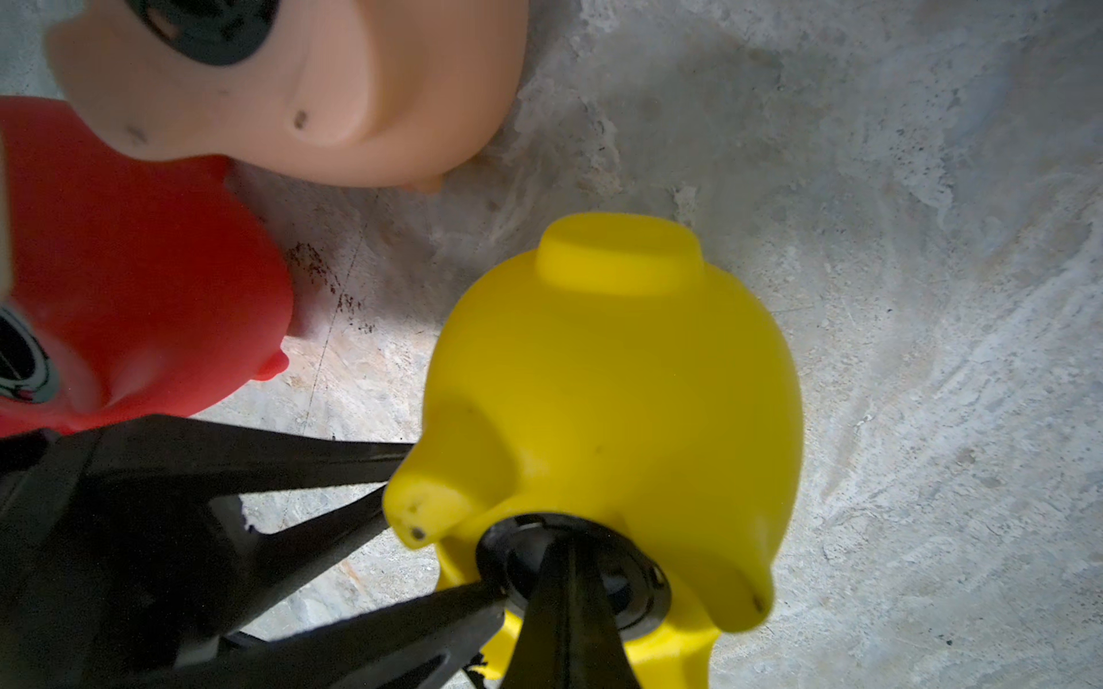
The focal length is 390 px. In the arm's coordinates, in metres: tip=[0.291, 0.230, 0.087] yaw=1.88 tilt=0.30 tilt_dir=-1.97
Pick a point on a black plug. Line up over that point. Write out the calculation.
Black plug: at (636, 590)
Where the gripper would land: (606, 409)
Offset right in the picture ≈ 0.017 m
Offset up in the picture ≈ 0.002 m
Picture right, in the arm's axes = (cos(yaw), sin(yaw)) = (cos(1.88), sin(1.88)) = (-0.304, 0.953)
Picture up, in the arm's axes = (-sin(yaw), cos(yaw)) = (-0.953, -0.304)
Move = offset right * picture right + offset up * picture up = 0.017 * (-0.304, 0.953) + 0.002 * (-0.953, -0.304) = (-0.007, 0.016) m
Target = tip + move = (0.291, 0.230) + (-0.007, 0.016) = (0.284, 0.246) m
Distance to move = sqrt((-0.007)^2 + 0.016^2) = 0.017 m
Lined up already (within 0.02 m)? 0.017 < 0.02, so yes
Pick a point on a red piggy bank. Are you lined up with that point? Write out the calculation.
Red piggy bank: at (131, 287)
Where the gripper would land: (606, 409)
Offset right in the picture ≈ -0.150 m
Offset up in the picture ≈ 0.054 m
Picture right, in the arm's axes = (cos(yaw), sin(yaw)) = (cos(1.88), sin(1.88)) = (-0.304, 0.953)
Picture up, in the arm's axes = (-sin(yaw), cos(yaw)) = (-0.953, -0.304)
Move = offset right * picture right + offset up * picture up = -0.150 * (-0.304, 0.953) + 0.054 * (-0.953, -0.304) = (-0.006, -0.159) m
Target = tip + move = (0.291, 0.230) + (-0.006, -0.159) = (0.285, 0.071) m
Distance to move = sqrt((-0.006)^2 + (-0.159)^2) = 0.159 m
Lined up (within 0.02 m)? 0.159 >= 0.02, so no
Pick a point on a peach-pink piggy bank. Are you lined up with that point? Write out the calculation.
Peach-pink piggy bank: at (334, 90)
Where the gripper would land: (606, 409)
Offset right in the picture ≈ -0.044 m
Offset up in the picture ≈ 0.096 m
Picture right, in the arm's axes = (cos(yaw), sin(yaw)) = (cos(1.88), sin(1.88)) = (-0.304, 0.953)
Picture up, in the arm's axes = (-sin(yaw), cos(yaw)) = (-0.953, -0.304)
Move = offset right * picture right + offset up * picture up = -0.044 * (-0.304, 0.953) + 0.096 * (-0.953, -0.304) = (-0.078, -0.071) m
Target = tip + move = (0.291, 0.230) + (-0.078, -0.071) = (0.213, 0.159) m
Distance to move = sqrt((-0.078)^2 + (-0.071)^2) = 0.105 m
Lined up (within 0.02 m)? 0.105 >= 0.02, so no
